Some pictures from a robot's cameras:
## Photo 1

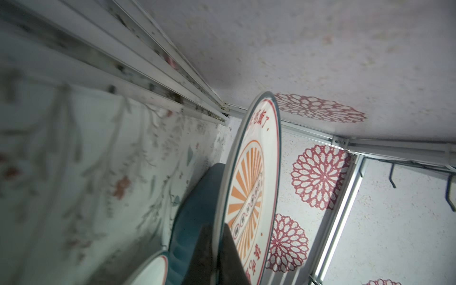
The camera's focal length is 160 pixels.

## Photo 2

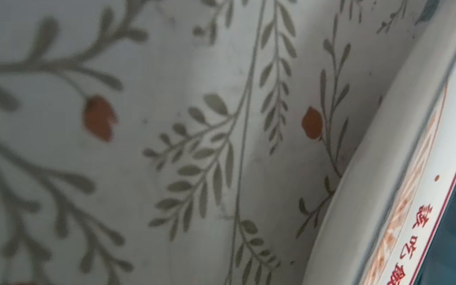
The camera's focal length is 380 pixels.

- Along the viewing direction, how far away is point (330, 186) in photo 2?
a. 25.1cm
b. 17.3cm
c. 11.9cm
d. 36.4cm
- c
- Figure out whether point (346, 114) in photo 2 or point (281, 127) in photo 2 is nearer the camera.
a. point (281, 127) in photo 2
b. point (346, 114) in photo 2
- a
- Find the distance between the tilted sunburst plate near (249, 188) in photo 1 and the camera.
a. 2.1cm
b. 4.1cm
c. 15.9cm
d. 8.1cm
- c
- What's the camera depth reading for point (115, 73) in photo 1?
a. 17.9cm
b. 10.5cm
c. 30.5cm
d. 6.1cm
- b
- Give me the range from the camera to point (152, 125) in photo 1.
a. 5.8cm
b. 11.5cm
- b
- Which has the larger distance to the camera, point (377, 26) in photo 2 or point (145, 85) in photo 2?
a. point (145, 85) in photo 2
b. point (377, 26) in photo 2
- b
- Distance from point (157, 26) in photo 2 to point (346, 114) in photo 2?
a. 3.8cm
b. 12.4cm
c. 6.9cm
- c
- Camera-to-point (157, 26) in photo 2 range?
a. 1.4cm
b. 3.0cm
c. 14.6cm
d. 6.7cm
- d
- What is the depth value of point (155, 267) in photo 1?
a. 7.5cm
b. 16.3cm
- b
